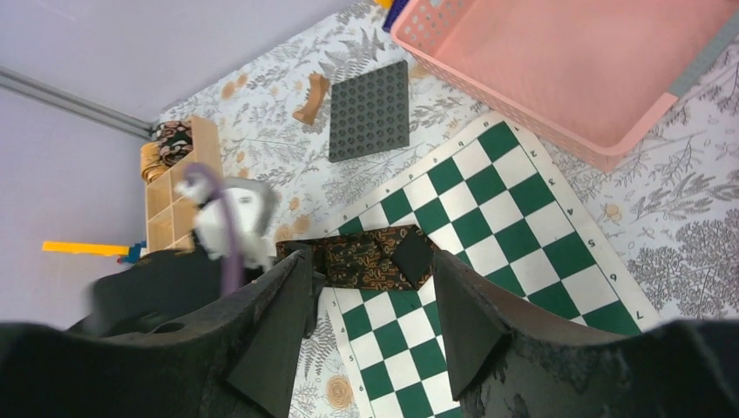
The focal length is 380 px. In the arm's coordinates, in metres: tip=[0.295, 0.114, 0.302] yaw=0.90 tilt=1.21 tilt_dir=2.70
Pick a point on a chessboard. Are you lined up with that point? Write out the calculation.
Chessboard: pixel (485, 196)
Going straight down, the gripper lands at: (521, 294)
Gap right in the picture ≈ -0.026 m
Gap up in the picture ≈ 0.112 m
Picture right, in the arm's axes = (cos(yaw), sin(yaw)) = (cos(0.90), sin(0.90)) = (0.622, 0.783)
Picture up, in the arm's axes = (-sin(yaw), cos(yaw)) = (-0.783, 0.622)
Move = gap right · picture right + gap up · picture up = -0.026 · (0.622, 0.783) + 0.112 · (-0.783, 0.622) = (-0.104, 0.049) m
New position = tip + move = (0.295, 0.114) + (-0.104, 0.049) = (0.191, 0.163) m
Distance to move = √((-0.104)² + 0.049²) = 0.115 m
Lined up (within 0.02 m)? 0.115 ≥ 0.02, so no
